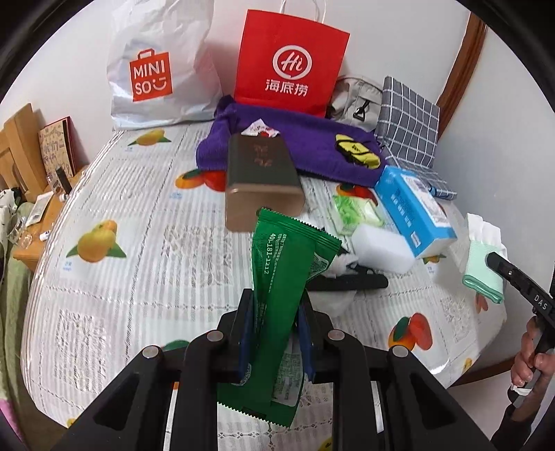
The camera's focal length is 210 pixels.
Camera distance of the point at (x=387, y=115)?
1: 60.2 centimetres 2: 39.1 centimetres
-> 2
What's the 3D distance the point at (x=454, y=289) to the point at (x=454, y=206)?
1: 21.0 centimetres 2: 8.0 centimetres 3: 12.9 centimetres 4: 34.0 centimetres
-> 4
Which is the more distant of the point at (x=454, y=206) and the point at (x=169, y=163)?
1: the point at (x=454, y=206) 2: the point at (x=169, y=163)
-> 1
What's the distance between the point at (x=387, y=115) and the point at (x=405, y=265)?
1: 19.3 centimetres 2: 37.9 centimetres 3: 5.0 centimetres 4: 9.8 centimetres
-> 2
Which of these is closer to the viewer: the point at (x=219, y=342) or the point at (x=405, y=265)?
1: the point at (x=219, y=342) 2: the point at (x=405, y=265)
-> 1
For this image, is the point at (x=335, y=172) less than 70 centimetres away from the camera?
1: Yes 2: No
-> 1
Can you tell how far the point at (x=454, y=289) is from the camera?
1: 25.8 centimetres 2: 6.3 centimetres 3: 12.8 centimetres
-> 1
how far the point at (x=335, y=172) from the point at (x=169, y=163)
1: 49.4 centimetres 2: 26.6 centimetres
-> 2
